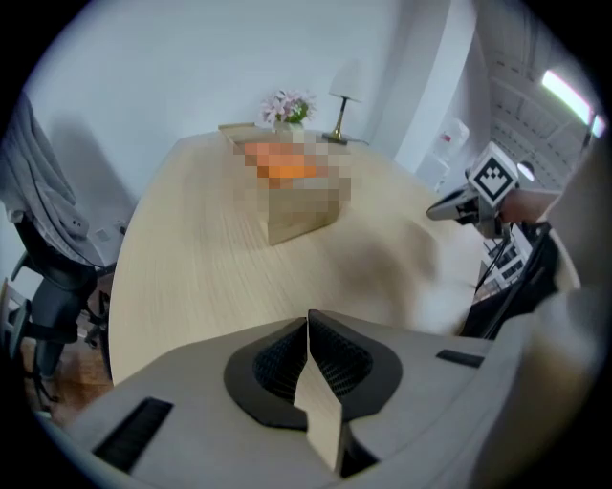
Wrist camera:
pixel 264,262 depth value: 6.6 in
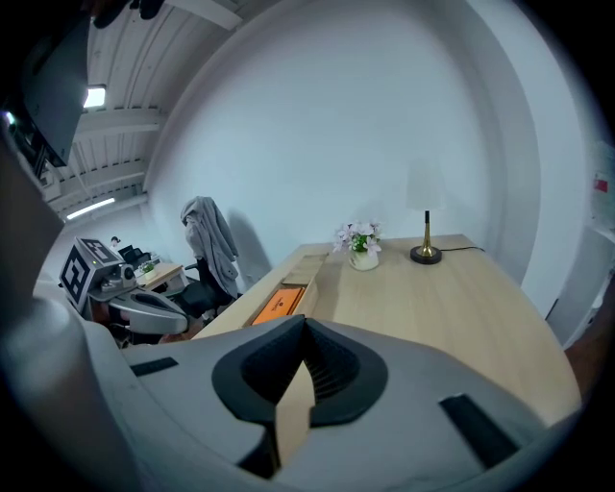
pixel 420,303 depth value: 12.8 in
